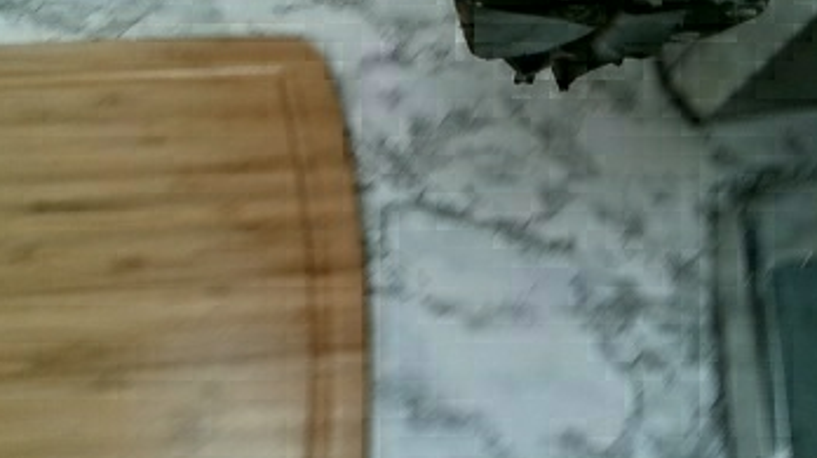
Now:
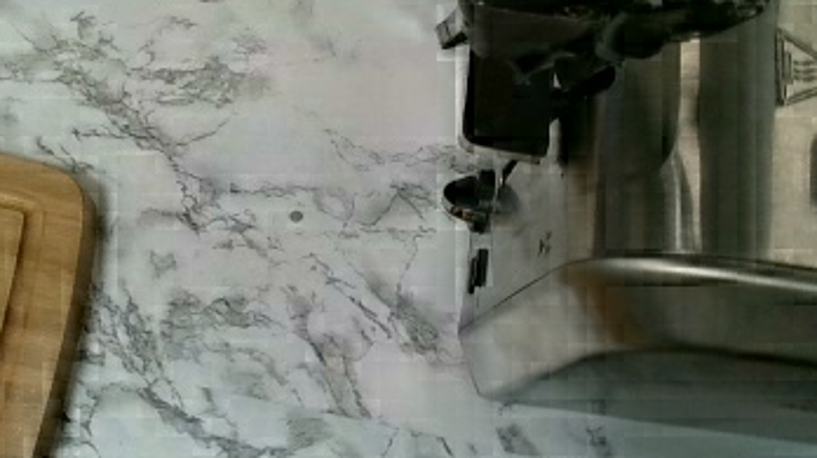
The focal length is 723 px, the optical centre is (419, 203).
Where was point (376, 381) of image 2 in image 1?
[598, 146]
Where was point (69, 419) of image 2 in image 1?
[368, 236]
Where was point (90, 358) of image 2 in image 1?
[364, 188]
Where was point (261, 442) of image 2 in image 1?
[524, 215]
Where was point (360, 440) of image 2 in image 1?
[602, 193]
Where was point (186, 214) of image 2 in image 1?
[394, 55]
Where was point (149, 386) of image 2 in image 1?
[419, 196]
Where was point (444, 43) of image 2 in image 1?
out of view
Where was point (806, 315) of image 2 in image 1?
out of view
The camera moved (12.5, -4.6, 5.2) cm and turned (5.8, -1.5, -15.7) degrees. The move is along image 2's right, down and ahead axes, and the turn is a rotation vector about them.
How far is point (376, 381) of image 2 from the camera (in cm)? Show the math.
In image 1: (598, 146)
Lens distortion: small
Corrected for the turn = (598, 146) rotated by (-5.8, 1.5, 15.7) degrees = (617, 272)
Parallax in x = 617 − 376 = 241 px
Pixels from centre = 617 − 419 = 198 px
Depth = (focal length × move right − pixels from centre × move ahead) / parallax = (723 × 12.5 − 198 × 5.2) / 241 = (9037.5 − 1029.6) / 241 = 8007.9 / 241 = 33.2 cm
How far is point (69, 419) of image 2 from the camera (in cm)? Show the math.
In image 1: (368, 236)
Lens distortion: small
Corrected for the turn = (368, 236) rotated by (-5.8, 1.5, 15.7) degrees = (369, 296)
Parallax in x = 369 − 69 = 300 px
Pixels from centre = 369 − 419 = -50 px
Depth = (focal length × move right − pixels from centre × move ahead) / parallax = (723 × 12.5 − (-50) × 5.2) / 300 = (9037.5 − (-260)) / 300 = 9297.5 / 300 = 31.0 cm
